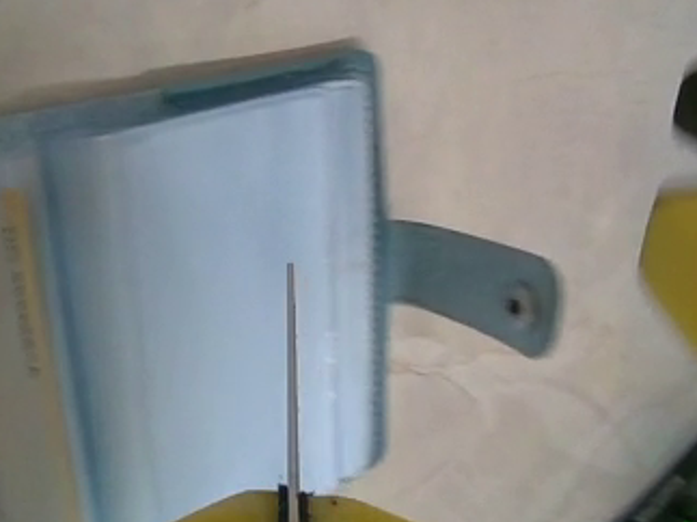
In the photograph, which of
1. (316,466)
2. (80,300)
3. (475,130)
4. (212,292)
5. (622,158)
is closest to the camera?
(80,300)

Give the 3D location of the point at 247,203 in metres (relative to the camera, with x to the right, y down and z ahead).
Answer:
(-0.019, -0.011, 0.161)

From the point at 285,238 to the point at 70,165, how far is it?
50 millimetres

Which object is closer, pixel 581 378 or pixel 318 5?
pixel 318 5

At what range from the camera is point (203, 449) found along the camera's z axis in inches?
6.67

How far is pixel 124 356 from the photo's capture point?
0.482ft

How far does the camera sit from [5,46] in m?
0.126

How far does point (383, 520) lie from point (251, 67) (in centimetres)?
10.5

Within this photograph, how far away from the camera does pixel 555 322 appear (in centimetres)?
17.0

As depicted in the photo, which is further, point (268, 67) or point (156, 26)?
point (268, 67)

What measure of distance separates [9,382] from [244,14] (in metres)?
0.081

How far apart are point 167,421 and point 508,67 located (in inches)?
5.33

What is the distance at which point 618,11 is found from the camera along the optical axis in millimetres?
273

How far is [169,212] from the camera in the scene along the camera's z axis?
148 mm

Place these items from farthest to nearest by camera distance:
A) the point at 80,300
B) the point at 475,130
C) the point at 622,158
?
1. the point at 622,158
2. the point at 475,130
3. the point at 80,300

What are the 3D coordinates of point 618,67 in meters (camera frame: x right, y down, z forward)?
(0.088, -0.064, 0.282)

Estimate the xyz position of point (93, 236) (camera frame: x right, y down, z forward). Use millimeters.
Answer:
(-42, -4, 137)

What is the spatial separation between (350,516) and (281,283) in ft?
0.302

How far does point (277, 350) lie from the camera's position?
17.8 cm

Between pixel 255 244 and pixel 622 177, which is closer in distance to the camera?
pixel 255 244

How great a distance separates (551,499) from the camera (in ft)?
1.060

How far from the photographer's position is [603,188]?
0.962 feet

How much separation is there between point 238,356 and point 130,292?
1.27 inches
